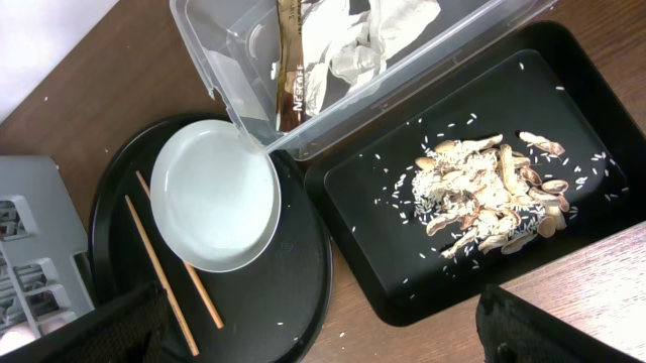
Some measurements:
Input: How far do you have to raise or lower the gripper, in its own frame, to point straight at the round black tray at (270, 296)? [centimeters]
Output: Down: 22.4 centimeters.
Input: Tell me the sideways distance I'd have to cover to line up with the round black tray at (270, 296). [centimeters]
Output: Left: 6.3 centimeters.
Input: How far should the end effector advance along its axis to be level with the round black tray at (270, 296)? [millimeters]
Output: 233 millimeters.
